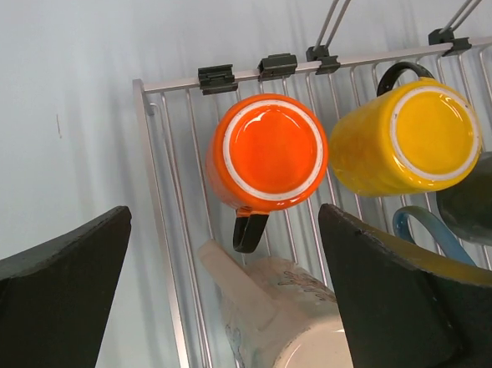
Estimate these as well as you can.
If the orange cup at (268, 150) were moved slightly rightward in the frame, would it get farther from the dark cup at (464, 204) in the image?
no
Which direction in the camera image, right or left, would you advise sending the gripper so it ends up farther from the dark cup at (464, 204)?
left
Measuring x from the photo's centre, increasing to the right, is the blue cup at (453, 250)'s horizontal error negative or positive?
positive
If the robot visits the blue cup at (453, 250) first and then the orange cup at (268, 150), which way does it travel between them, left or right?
left
